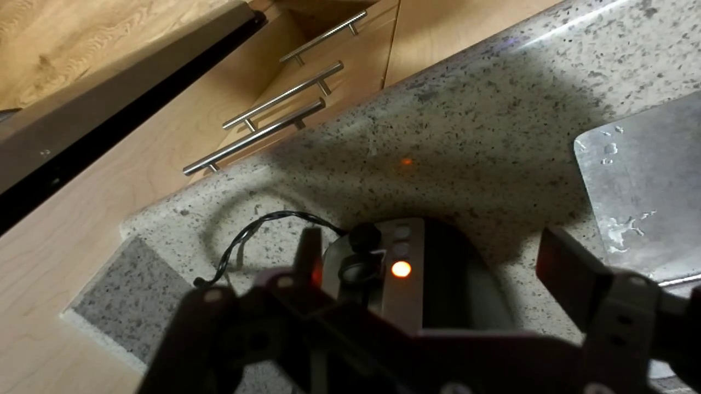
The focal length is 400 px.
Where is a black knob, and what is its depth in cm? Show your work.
Location: (366, 236)
Edges: (349, 243), (380, 231)
Apparent size = √((380 - 349)² + (243 - 231)²) = 33 px
Physical size ≈ 2.8 cm
Distance = focal length × physical size / apparent size = 400 × 2.8 / 33 = 33.9 cm
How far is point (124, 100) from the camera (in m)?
0.570
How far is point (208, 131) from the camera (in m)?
0.629
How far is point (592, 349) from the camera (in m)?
0.081
